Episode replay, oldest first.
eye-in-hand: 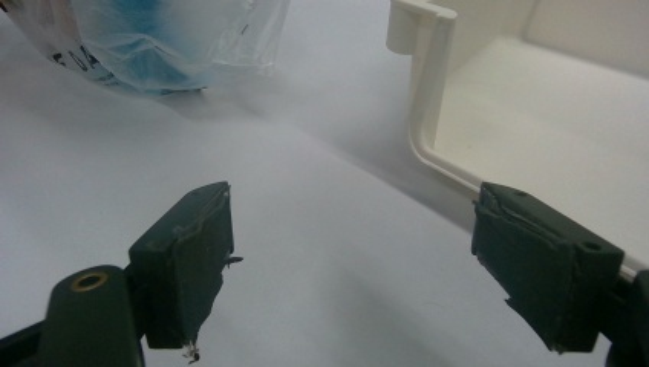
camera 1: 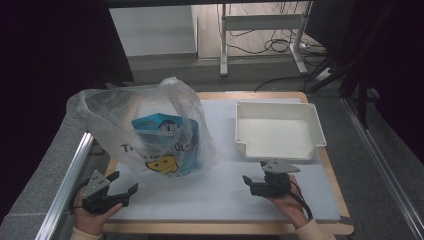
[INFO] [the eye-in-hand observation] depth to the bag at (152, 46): 198 millimeters.
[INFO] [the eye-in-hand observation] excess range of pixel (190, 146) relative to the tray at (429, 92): 55 millimeters.
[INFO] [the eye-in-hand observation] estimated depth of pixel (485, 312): 139 millimeters.
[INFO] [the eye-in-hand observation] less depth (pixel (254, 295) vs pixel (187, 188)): Pixel (254, 295).
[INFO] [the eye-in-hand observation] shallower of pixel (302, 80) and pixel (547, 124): Pixel (547, 124).
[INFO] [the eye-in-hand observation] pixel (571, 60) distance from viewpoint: 255 millimeters.
